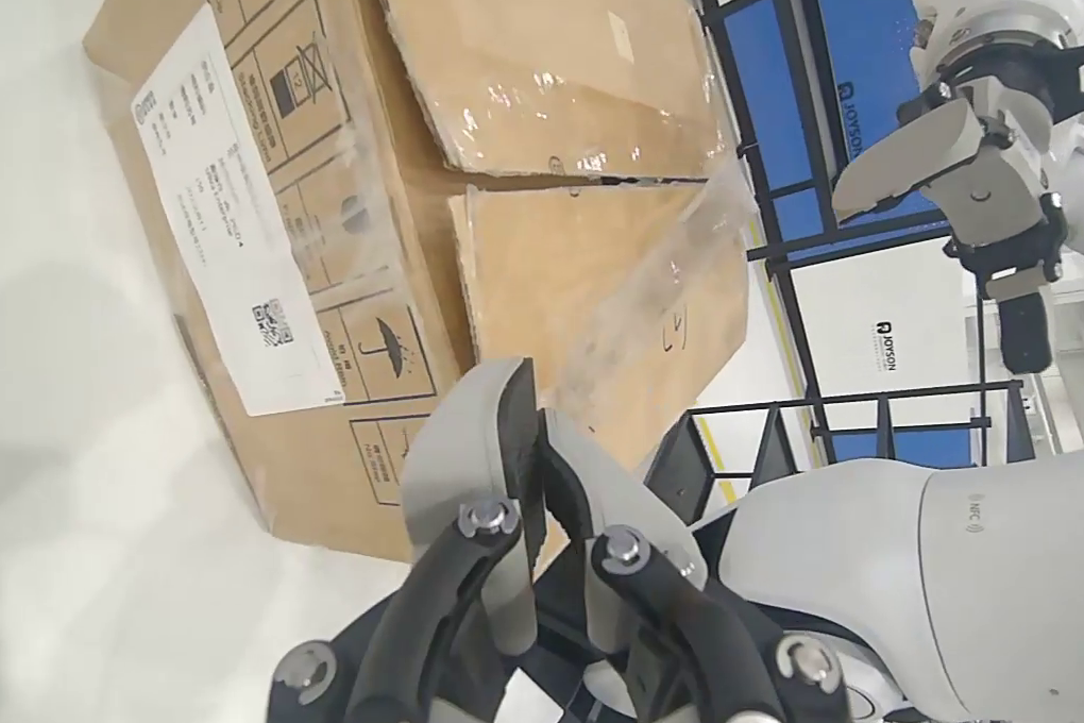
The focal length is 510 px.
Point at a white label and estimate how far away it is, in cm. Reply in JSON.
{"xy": [215, 191], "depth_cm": 17.1}
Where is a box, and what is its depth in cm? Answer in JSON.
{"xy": [342, 51], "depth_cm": 12.4}
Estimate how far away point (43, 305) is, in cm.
17.8
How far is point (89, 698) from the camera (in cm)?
18.0
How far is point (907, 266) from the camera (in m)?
2.90
